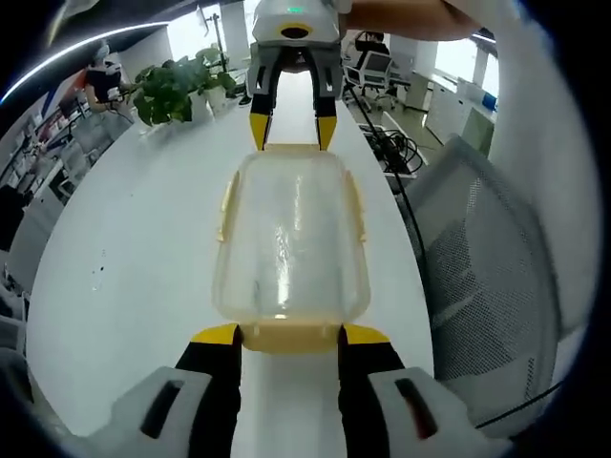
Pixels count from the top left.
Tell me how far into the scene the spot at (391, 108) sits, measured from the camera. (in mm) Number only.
2614
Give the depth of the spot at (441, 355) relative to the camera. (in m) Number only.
0.195
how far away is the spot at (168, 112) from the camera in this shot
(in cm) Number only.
47.8
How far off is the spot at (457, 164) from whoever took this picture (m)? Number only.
0.237
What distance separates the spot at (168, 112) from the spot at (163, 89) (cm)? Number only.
9.5
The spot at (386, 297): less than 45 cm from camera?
yes
